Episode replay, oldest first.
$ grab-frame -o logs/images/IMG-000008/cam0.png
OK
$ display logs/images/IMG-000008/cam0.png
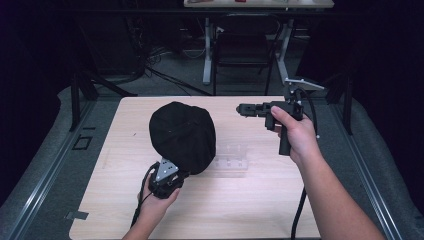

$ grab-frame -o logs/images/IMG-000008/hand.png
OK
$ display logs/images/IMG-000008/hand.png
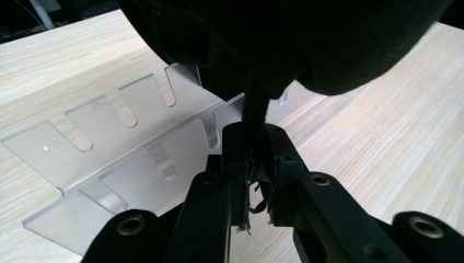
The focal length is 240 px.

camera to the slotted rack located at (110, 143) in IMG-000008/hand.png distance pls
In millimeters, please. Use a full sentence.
The distance from the camera to the slotted rack located at (110, 143) in IMG-000008/hand.png is 195 millimeters.
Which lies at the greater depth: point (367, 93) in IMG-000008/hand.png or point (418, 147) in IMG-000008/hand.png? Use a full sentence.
Comparing point (418, 147) in IMG-000008/hand.png and point (367, 93) in IMG-000008/hand.png, the more distant object is point (367, 93) in IMG-000008/hand.png.
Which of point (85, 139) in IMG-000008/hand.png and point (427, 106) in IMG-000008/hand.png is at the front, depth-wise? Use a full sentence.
When point (85, 139) in IMG-000008/hand.png and point (427, 106) in IMG-000008/hand.png are compared by distance to the camera, the closer is point (85, 139) in IMG-000008/hand.png.
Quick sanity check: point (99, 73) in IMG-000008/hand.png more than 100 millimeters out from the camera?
Yes.
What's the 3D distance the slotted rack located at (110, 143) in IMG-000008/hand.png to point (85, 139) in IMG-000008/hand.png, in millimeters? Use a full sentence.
The slotted rack located at (110, 143) in IMG-000008/hand.png and point (85, 139) in IMG-000008/hand.png sit about 19 millimeters from each other.
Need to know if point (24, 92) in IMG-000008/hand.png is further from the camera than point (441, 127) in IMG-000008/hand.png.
Yes.
